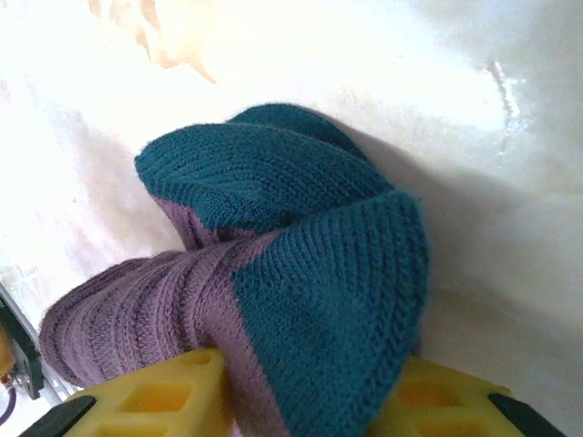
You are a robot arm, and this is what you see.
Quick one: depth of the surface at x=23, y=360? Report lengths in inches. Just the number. 13.6
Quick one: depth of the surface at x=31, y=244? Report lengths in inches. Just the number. 10.4
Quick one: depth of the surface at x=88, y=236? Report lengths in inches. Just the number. 7.7
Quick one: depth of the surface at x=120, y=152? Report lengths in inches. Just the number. 6.0
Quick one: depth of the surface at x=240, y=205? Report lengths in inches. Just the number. 3.2
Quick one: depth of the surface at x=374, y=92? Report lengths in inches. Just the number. 3.1
